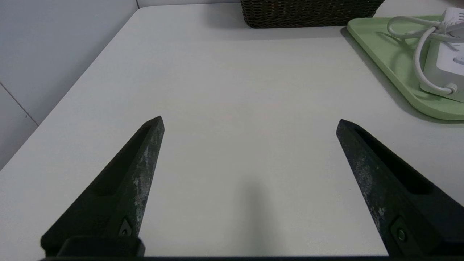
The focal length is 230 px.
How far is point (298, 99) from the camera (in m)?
0.281
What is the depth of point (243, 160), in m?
0.220
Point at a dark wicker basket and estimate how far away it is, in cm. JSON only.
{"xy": [266, 13], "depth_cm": 40.9}
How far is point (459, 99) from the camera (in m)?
0.261
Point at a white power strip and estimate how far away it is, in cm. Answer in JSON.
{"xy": [443, 69], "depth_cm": 25.6}
